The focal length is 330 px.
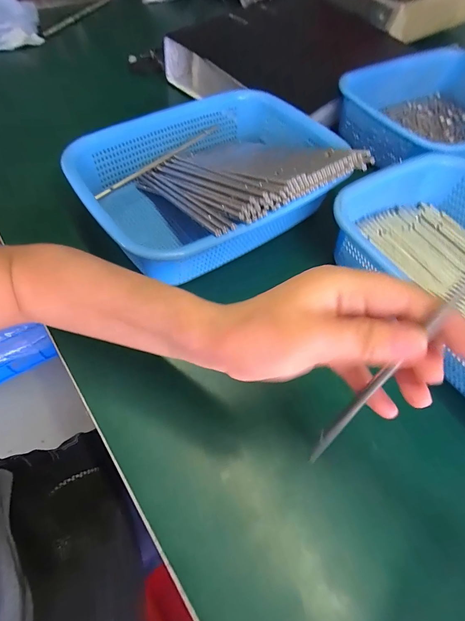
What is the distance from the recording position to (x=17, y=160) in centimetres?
74.5

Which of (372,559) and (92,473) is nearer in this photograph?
(372,559)

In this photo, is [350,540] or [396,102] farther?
[396,102]

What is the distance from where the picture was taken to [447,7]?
0.676 m

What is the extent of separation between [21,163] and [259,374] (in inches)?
34.11

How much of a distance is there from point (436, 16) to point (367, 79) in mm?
395

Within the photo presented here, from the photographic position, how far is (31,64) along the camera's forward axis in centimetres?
58.9

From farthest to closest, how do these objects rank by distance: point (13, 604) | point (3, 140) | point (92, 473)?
point (3, 140) → point (92, 473) → point (13, 604)

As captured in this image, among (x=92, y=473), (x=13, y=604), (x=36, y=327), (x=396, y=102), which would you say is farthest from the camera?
(x=36, y=327)

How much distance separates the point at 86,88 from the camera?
0.649 m

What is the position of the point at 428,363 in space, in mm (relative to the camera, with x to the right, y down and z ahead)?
(95, 25, 164)

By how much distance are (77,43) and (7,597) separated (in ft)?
2.706

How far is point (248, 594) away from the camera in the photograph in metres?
0.269

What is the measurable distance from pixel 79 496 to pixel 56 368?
2.537 feet

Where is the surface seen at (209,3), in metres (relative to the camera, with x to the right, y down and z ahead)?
(-0.060, -0.764, 0.795)

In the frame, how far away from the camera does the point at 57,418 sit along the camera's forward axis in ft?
3.182

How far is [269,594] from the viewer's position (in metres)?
0.268

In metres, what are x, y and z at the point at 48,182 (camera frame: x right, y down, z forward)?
(-0.474, -0.329, 0.818)

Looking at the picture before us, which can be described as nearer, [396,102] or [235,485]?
[235,485]

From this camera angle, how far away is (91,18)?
0.688m

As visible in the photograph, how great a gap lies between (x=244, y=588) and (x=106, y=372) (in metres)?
0.208

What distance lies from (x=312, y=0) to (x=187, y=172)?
45.8 cm

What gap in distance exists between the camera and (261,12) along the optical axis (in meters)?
0.572
